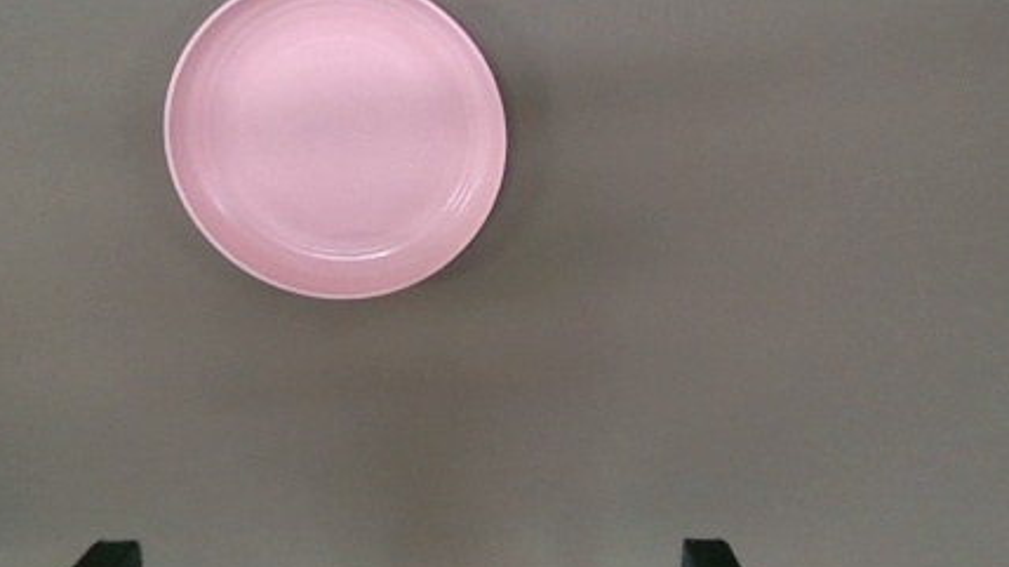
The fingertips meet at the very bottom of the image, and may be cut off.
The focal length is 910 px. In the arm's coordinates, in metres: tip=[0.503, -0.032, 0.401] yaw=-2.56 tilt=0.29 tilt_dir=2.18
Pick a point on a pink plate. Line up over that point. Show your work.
Pink plate: at (332, 135)
Going straight down, the gripper lands at: (448, 73)
Error right in the image ≈ -0.070 m
Error up in the image ≈ -0.038 m
Image right, in the arm's axes = (cos(yaw), sin(yaw)) = (cos(-2.56), sin(-2.56)) = (-0.836, -0.549)
Image up, in the arm's axes = (-sin(yaw), cos(yaw)) = (0.549, -0.836)
Move = error right * image right + error up * image up = -0.070 * (-0.836, -0.549) + (-0.038) * (0.549, -0.836) = (0.038, 0.070) m
Target = tip + move = (0.503, -0.032) + (0.038, 0.070) = (0.541, 0.038) m
Length of the move = sqrt(0.038^2 + 0.070^2) = 0.080 m
Already lined up (within 0.02 m)? 0.080 >= 0.02, so no
